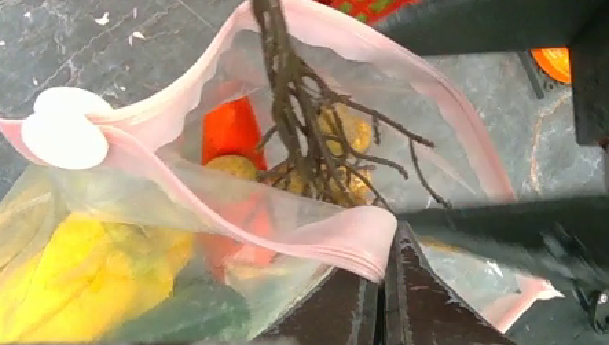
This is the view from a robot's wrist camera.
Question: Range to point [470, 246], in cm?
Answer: I'd estimate 16.1cm.

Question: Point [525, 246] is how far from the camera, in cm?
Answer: Somewhere near 14.7cm.

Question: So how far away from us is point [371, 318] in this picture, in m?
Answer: 0.092m from the camera.

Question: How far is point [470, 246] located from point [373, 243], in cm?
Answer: Straight line: 4.9cm.

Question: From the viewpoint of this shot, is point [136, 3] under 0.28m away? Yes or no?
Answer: No.

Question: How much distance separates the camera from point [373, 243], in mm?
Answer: 124mm.

